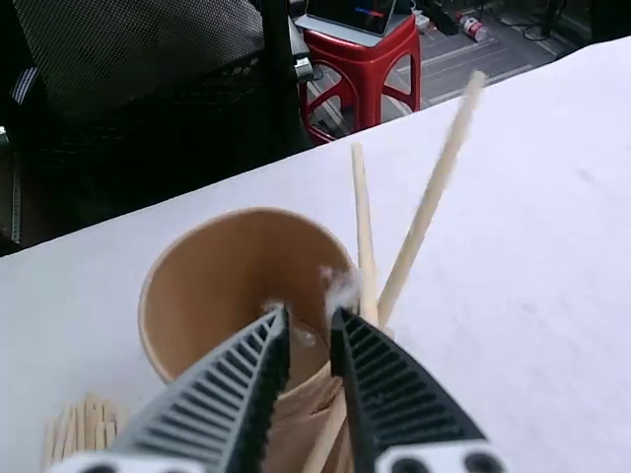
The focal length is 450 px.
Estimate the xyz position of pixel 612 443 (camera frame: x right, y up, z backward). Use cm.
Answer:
(18.7, -12.9, -27.1)

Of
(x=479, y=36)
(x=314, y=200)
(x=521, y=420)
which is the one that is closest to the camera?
(x=521, y=420)

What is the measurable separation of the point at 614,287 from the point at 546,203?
82 mm

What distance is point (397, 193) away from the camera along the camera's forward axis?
0.391 m

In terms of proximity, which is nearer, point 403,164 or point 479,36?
point 403,164

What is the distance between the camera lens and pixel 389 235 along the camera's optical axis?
1.211ft

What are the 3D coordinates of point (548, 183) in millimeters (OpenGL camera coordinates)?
(205, 41, -382)

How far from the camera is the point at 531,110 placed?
0.431 m

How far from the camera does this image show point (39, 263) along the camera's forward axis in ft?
1.235

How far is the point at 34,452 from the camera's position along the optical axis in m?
0.292

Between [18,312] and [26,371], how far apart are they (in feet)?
0.172

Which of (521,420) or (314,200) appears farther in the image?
(314,200)

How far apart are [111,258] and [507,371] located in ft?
1.023

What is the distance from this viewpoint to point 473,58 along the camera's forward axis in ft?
5.654

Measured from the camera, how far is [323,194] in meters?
0.399

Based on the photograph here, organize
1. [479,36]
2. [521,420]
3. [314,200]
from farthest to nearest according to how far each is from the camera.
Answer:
[479,36] → [314,200] → [521,420]

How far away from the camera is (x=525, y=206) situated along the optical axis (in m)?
0.370

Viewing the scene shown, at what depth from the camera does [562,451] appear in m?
0.271

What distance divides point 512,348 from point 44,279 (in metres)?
0.360

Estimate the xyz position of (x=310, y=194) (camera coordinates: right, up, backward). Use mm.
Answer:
(3, 34, -400)

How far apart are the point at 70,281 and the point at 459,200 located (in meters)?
0.327

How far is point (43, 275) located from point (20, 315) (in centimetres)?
3.6
